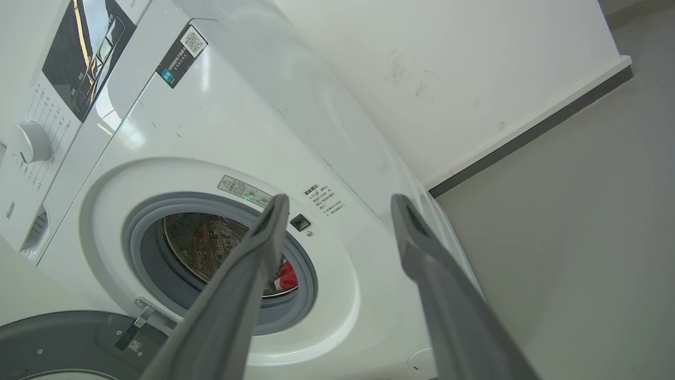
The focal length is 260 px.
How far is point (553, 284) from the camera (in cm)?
53.7
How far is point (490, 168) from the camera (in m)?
0.940
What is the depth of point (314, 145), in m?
0.311
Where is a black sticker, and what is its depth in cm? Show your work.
Pixel: (181, 53)
Endpoints: (170, 47), (191, 64)
Apparent span = sqrt((191 - 170)^2 + (64 - 47)^2) = 27 px
Physical span: about 2.7 cm
Distance = focal length * physical span / apparent span = 260 * 2.7 / 27 = 26.0 cm
